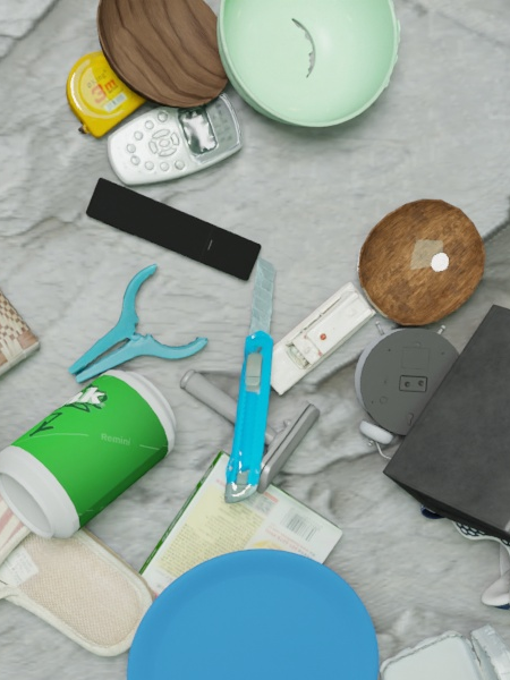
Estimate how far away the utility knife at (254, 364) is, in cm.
88.1
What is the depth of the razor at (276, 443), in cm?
90.5
